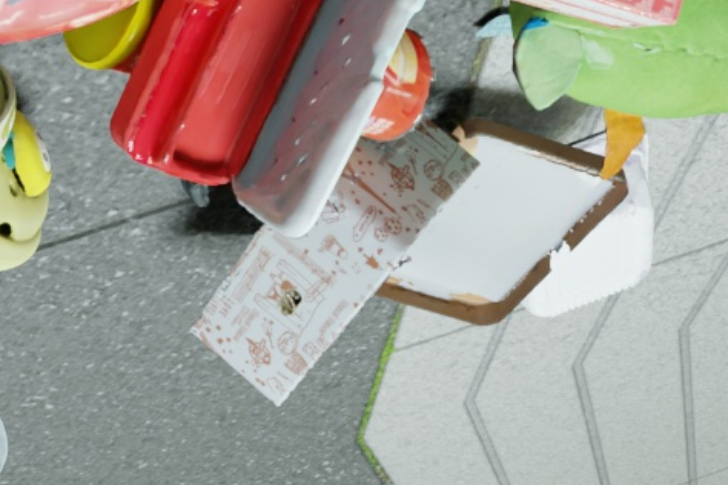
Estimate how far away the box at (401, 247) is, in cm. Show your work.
Edge pixels: (251, 385), (547, 139)
Actual span ≈ 25.2 cm
Span in the image = √((547 - 251)² + (385 - 139)²) = 385 px
Focal length ≈ 1410 px
Distance from the camera = focal length × actual span / span in the image = 1410 × 25.2 / 385 = 92.3 cm
